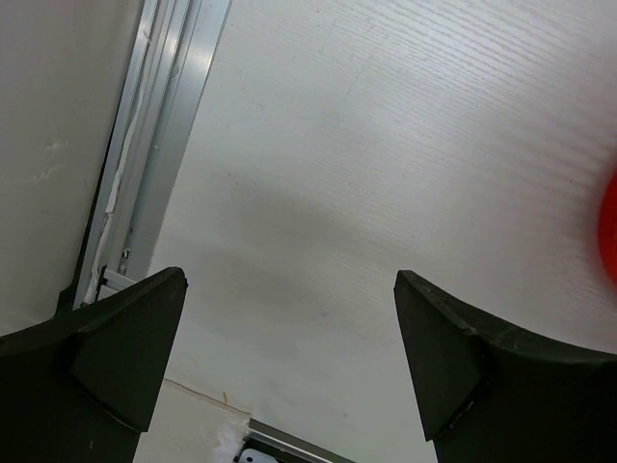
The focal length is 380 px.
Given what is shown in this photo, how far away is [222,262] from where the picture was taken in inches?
12.62

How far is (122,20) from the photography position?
0.30m

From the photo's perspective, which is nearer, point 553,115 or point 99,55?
point 553,115

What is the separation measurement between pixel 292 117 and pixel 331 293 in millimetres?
144

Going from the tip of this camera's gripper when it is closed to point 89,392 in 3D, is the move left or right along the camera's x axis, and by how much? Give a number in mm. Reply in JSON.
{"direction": "left", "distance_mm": 43}

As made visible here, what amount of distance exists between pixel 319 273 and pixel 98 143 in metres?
0.23

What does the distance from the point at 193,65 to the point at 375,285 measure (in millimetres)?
221

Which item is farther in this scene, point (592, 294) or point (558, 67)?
point (592, 294)

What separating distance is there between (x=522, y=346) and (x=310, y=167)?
0.750ft

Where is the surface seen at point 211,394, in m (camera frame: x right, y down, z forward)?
(-0.086, 0.153, 0.361)

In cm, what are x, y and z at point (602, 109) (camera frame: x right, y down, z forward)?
(20.2, -8.4, 25.1)

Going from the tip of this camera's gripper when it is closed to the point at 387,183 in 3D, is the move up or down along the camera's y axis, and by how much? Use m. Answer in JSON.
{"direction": "up", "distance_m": 0.055}

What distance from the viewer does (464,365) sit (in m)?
0.09

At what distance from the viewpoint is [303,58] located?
266 millimetres

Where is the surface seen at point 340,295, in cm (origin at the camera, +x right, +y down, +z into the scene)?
(3.3, 5.0, 31.4)

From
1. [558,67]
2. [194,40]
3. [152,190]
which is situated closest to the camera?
[558,67]

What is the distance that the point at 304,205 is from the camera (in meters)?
0.30

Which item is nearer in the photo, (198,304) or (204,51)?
(204,51)

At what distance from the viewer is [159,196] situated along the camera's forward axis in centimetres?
32.0

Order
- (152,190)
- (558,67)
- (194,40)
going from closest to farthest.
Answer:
1. (558,67)
2. (194,40)
3. (152,190)

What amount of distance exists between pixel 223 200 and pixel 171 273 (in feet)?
0.56

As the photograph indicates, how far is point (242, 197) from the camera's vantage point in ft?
0.99

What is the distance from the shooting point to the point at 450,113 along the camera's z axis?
264 millimetres

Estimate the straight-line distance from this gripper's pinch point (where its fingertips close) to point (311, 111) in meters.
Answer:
0.17

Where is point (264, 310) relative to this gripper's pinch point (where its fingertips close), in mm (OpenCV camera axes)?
(-26, 48, 178)

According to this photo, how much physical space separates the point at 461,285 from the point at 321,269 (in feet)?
0.37

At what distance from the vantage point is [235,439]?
1.202 ft
